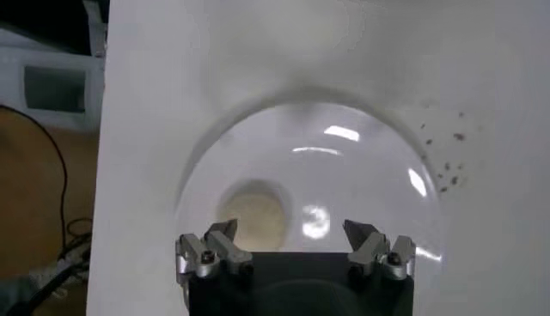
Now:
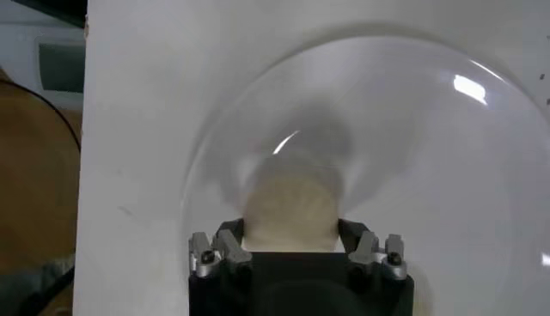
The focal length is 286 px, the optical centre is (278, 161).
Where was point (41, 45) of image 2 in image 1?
[27, 67]
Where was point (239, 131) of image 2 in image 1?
[216, 164]
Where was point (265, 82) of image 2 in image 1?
[235, 131]
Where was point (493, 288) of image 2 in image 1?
hidden
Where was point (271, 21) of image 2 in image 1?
[240, 84]
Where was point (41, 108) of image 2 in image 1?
[22, 124]
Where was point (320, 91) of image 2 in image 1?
[273, 136]
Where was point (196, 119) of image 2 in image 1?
[184, 154]
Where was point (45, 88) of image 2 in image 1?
[29, 105]
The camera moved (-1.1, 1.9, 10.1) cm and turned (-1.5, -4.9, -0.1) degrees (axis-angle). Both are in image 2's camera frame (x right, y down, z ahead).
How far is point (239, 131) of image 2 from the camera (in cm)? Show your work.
Match in image 1: (216, 164)
Lens distortion: small
With the camera's turn undone = (216, 164) rotated by (1.5, 4.9, 0.1) degrees = (241, 156)
Shift in y = 156 - 131 = 25 px
Pixels from centre = 156 - 161 = -5 px
Depth = (focal length * move down - pixels from centre * move ahead) / shift = (286 * 1.9 - (-5) * 10.1) / 25 = (543.4 - (-50.5)) / 25 = 593.9 / 25 = 23.8 cm
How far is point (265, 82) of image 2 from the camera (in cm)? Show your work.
Match in image 1: (235, 131)
Lens distortion: small
With the camera's turn undone = (235, 131) rotated by (1.5, 4.9, 0.1) degrees = (260, 124)
Shift in y = 124 - 82 = 42 px
Pixels from centre = 124 - 161 = -37 px
Depth = (focal length * move down - pixels from centre * move ahead) / shift = (286 * 1.9 - (-37) * 10.1) / 42 = (543.4 - (-373.7)) / 42 = 917.1 / 42 = 21.8 cm
